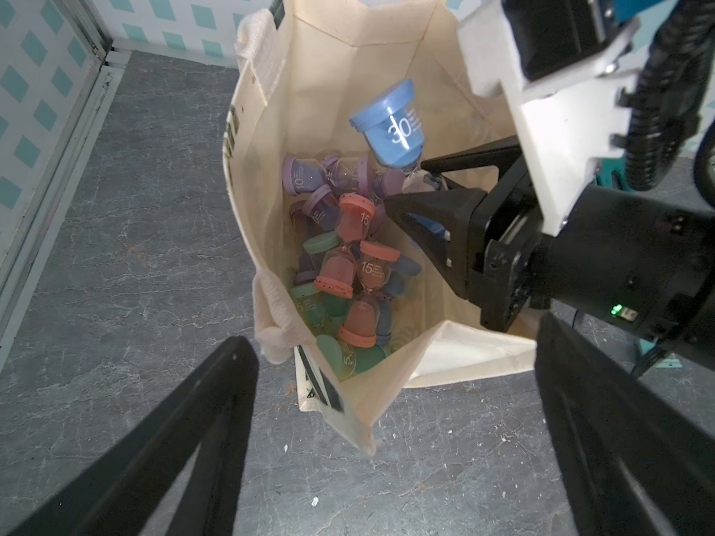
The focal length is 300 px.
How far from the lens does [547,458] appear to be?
16.49 inches

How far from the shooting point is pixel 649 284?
0.12 meters

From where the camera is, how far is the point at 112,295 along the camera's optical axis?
0.36m

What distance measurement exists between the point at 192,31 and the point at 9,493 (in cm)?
54.2

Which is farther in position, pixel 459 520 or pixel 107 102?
pixel 107 102

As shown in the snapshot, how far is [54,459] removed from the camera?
0.942 ft

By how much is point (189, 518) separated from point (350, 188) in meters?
0.26

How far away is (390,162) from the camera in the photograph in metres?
0.19

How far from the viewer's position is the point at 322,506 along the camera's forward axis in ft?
1.06

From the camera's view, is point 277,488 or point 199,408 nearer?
point 199,408

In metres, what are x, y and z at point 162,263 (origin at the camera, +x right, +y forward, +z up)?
(-0.252, 0.385, 0.006)

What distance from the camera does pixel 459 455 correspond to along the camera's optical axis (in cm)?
38.8

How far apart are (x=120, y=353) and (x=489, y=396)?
0.47m

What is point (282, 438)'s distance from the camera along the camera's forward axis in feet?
1.12

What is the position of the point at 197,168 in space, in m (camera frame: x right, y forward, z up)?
(-0.243, 0.450, 0.142)

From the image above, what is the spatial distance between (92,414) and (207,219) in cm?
24.2

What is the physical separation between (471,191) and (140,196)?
1.463 ft

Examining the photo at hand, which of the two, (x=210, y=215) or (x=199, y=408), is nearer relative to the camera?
(x=199, y=408)

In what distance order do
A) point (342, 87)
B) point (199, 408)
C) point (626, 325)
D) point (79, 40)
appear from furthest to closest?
point (79, 40), point (342, 87), point (626, 325), point (199, 408)

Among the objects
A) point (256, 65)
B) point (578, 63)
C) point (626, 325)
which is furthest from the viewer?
point (256, 65)

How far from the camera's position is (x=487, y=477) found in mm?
384

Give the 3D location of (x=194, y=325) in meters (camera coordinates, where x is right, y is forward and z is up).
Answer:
(-0.198, 0.364, -0.065)

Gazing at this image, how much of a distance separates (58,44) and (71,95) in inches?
2.43
